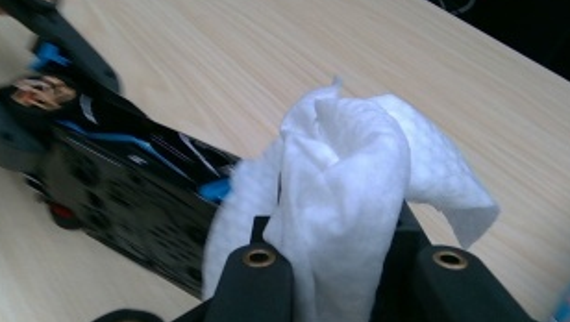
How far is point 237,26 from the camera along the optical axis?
320mm

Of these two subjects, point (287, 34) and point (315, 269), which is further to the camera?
point (287, 34)

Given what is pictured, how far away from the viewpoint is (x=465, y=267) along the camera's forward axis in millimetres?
67

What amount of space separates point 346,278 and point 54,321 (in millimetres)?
124

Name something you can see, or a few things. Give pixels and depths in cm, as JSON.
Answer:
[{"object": "soft white wipe", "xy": [343, 165], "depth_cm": 7.7}]

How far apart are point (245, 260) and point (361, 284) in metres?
0.022

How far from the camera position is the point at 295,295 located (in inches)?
2.90

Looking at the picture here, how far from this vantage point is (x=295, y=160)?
3.37 inches

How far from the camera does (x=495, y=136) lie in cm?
28.9

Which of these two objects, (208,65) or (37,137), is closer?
(37,137)

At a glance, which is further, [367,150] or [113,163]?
[113,163]

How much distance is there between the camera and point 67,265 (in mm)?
160

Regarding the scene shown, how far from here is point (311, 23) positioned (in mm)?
353

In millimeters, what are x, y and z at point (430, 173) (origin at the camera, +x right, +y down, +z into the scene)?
(32, 3, 87)

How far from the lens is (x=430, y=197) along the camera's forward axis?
0.293 feet

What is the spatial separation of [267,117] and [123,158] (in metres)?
0.131

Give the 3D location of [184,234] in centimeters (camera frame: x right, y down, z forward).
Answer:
(-3.2, 2.3, 12.7)

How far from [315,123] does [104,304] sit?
0.373 ft
